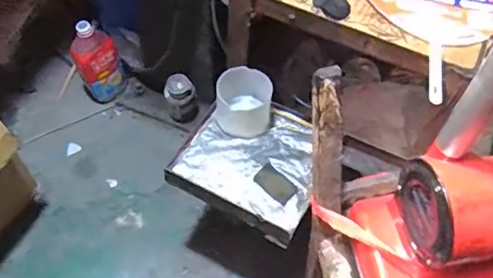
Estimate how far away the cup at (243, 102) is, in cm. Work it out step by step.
Endpoints: (243, 66), (243, 137)
Actual size ≈ 11.7 cm
Apparent size = 137 - 66 = 71 px
Focal length ≈ 500 px
Depth = focal length · actual size / apparent size = 500 · 11.7 / 71 = 82.4 cm
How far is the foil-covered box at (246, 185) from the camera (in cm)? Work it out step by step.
Endpoints: (188, 138), (308, 207)
Actual size ≈ 22.5 cm
Apparent size = √((308 - 188)² + (207 - 138)²) = 138 px
Depth = focal length · actual size / apparent size = 500 · 22.5 / 138 = 81.5 cm
